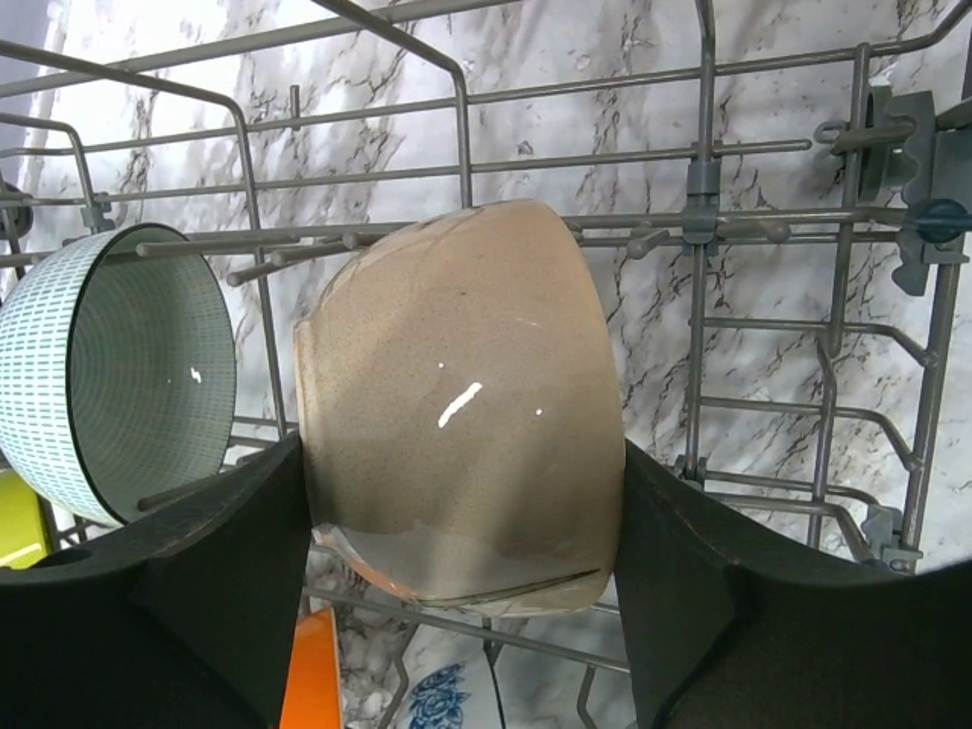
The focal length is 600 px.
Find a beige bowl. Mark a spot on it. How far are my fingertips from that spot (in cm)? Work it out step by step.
Where the fingertips would meet: at (464, 447), depth ≈ 14.9 cm
Beige bowl: at (463, 439), depth ≈ 12.3 cm
Ahead = object depth − fingertip depth = 12.3 − 14.9 = -2.6 cm
Right of the fingertips ≈ 0.1 cm
Down from the fingertips ≈ -0.5 cm
Total distance = √(ahead² + right² + down²) = √((-2.6)² + 0.1² + (-0.5)²) = 2.6 cm
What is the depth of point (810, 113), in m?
0.218
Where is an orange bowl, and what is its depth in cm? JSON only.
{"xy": [312, 702], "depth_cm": 24.2}
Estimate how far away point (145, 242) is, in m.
0.198
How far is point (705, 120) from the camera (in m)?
0.195
